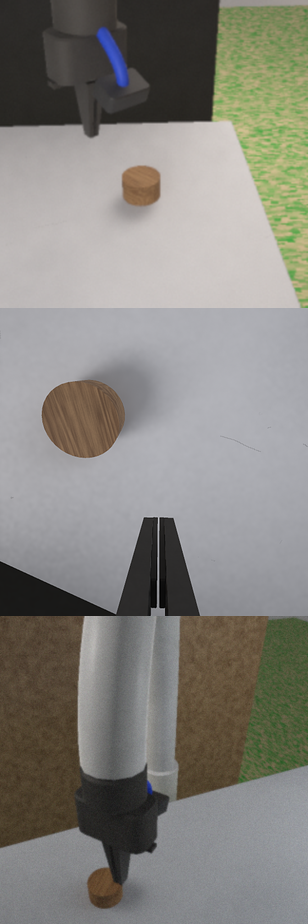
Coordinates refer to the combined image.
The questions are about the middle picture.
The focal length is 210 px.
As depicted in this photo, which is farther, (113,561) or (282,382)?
(113,561)

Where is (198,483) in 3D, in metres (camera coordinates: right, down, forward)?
(0.046, 0.022, 0.211)

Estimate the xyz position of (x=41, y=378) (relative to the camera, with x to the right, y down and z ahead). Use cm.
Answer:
(-9.4, -6.9, 17.1)

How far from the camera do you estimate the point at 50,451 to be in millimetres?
197

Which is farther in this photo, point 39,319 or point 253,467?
point 253,467

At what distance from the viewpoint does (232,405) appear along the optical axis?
0.180 meters

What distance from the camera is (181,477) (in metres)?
0.208

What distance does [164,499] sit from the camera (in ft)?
0.717

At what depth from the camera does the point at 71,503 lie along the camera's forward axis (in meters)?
0.220

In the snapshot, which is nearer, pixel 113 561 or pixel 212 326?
pixel 212 326

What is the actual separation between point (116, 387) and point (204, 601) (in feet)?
0.974

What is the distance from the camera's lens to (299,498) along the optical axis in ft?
0.717

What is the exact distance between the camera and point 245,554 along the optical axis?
9.86 inches

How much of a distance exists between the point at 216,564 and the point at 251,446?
155 millimetres

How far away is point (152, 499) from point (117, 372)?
0.127 metres

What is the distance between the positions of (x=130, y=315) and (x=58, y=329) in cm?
5.5

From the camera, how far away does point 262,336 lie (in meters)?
0.159
